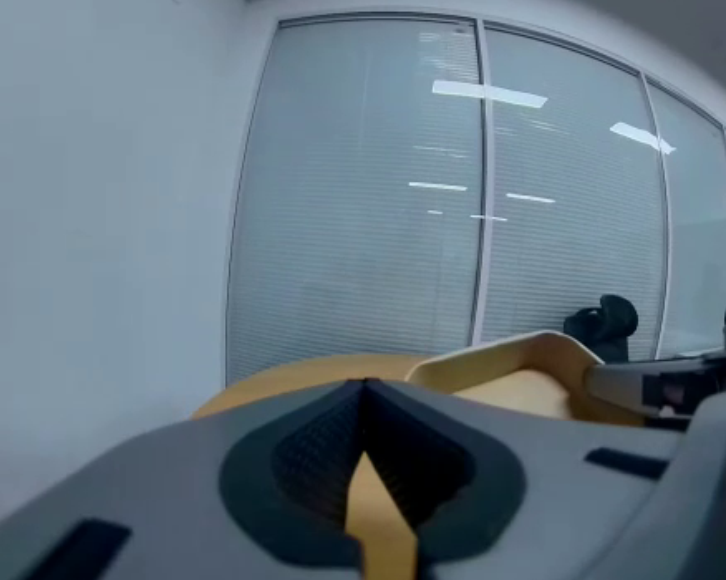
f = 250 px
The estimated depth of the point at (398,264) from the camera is 0.937 meters.
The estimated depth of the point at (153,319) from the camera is 0.767 meters.
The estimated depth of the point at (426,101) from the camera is 0.853 meters.
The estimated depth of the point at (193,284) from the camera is 0.921 meters.
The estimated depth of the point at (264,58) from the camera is 0.857 meters.
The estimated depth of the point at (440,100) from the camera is 0.847 meters.
